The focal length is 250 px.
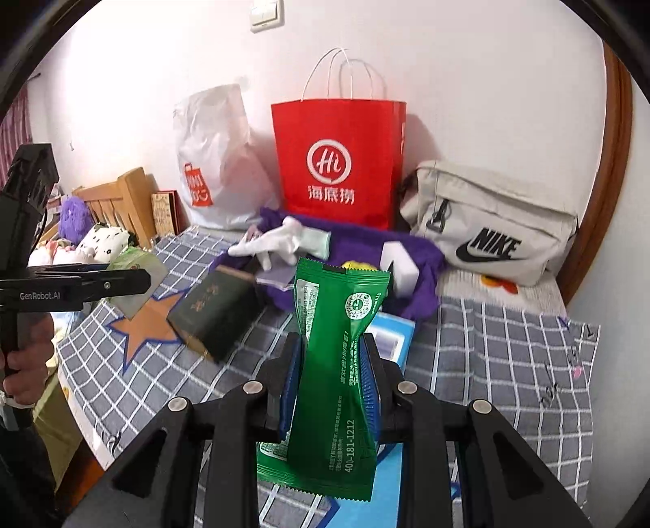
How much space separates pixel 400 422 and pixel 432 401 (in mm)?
13

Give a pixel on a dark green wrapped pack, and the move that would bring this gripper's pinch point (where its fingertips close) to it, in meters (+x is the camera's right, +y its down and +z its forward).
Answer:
(337, 365), offset (0.002, 0.005, -0.018)

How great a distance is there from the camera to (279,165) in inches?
18.21

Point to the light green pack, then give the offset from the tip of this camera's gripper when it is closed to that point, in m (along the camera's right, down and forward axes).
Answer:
[154,274], offset (-0.138, -0.038, 0.031)

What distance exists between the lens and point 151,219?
839 millimetres

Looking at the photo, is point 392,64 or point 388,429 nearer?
point 388,429

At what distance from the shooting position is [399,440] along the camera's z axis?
0.06 metres

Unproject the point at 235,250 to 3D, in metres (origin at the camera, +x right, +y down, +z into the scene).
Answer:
(-0.156, -0.042, 0.387)

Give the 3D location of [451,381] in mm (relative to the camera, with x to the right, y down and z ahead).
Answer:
(146, 128, 259)

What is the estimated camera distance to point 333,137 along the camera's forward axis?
15.14 inches

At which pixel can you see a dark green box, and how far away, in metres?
[215,312], 0.285 metres

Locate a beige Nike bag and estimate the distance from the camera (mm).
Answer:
[488,232], 359 mm

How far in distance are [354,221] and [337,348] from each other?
39.0cm

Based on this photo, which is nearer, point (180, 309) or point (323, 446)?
point (323, 446)

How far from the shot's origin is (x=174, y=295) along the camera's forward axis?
1.290 feet

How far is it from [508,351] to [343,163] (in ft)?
1.34

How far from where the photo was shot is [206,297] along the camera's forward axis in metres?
0.30

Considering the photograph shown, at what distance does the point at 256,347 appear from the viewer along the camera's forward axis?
31.8 centimetres

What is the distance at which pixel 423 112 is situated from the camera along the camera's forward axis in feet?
1.30

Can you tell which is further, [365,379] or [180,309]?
[180,309]

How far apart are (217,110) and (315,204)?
273 millimetres
